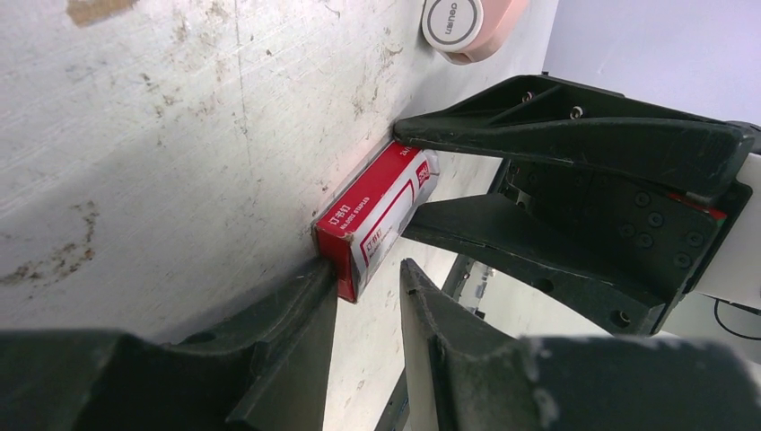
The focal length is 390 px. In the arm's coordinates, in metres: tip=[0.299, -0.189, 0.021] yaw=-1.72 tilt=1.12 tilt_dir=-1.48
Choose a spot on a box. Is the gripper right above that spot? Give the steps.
Box: at (360, 226)
Where the gripper would land: (364, 264)
Gap right in the image ≈ 0.000 m
Gap up in the image ≈ 0.017 m
Image right, in the arm's axes = (cos(yaw), sin(yaw)) = (cos(-1.72), sin(-1.72)) = (-0.149, -0.989)
Image up, in the arm's axes = (-sin(yaw), cos(yaw)) = (0.989, -0.149)
Move = gap right * image right + gap up * image up = 0.000 * (-0.149, -0.989) + 0.017 * (0.989, -0.149) = (0.017, -0.003) m
Goal = tip + move = (0.299, -0.189) + (0.017, -0.003) = (0.316, -0.192) m
Distance to move = sqrt(0.017^2 + (-0.003)^2) = 0.017 m
Lined up (within 0.02 m)? 0.017 < 0.02, so yes
